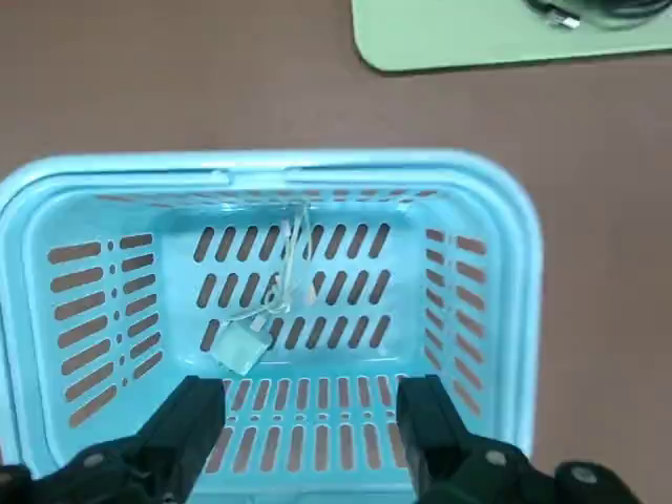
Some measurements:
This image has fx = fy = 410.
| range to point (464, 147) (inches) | 16 |
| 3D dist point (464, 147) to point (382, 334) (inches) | 8 |
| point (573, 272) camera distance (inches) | 16 |
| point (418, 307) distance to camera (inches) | 16 |
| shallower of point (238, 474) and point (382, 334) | point (238, 474) |
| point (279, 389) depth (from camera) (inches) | 15 |
